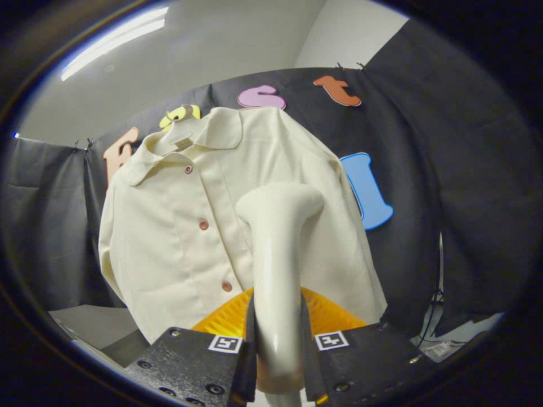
> Can you tell how far point x=341, y=131 is from the camera, in inches? No need to be exact.
About 26 in.
> Out of point x=207, y=323 and point x=260, y=167, which one is the farther away?
Point x=260, y=167.
> Please determine whether point x=205, y=267 is closer to the camera than point x=356, y=324.
No.
> What's the depth of the cream shirt near x=179, y=226 in this frame, in inches? No need to be exact.
About 9 in.
> Let me know the depth of point x=264, y=147. I need it in inches. No need to be exact.
About 11 in.
